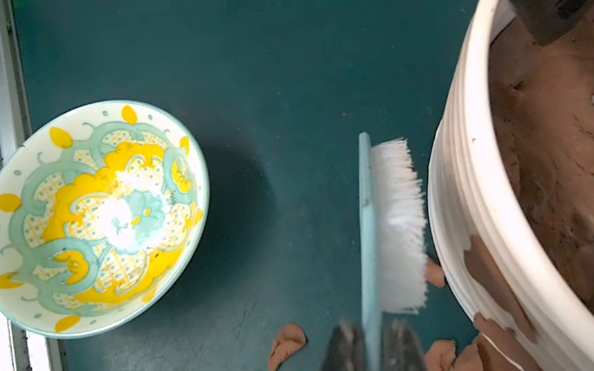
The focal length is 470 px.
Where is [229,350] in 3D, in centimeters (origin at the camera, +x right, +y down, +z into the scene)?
(-3.8, 8.9, 31.0)

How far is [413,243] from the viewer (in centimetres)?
10.4

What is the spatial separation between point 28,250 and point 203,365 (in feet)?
0.389

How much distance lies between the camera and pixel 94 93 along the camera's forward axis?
1.210ft

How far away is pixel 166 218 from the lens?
0.319 m

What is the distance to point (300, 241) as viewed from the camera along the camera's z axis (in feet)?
1.058

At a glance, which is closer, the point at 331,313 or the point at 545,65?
the point at 545,65

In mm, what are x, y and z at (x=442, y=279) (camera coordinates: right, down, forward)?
(94, 54, 302)

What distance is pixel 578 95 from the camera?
0.675 feet

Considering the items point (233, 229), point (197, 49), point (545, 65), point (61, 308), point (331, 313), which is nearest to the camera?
point (545, 65)

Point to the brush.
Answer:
(396, 219)

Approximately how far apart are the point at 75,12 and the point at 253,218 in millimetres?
226

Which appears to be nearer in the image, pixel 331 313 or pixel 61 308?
pixel 61 308

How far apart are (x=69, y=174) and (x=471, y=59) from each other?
10.22 inches

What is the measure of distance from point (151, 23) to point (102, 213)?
0.150 m

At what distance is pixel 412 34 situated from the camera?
357mm

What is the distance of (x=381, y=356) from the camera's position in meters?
0.083

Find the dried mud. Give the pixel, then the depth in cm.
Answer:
(493, 276), 16.6 cm

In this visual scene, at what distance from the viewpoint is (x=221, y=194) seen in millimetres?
337
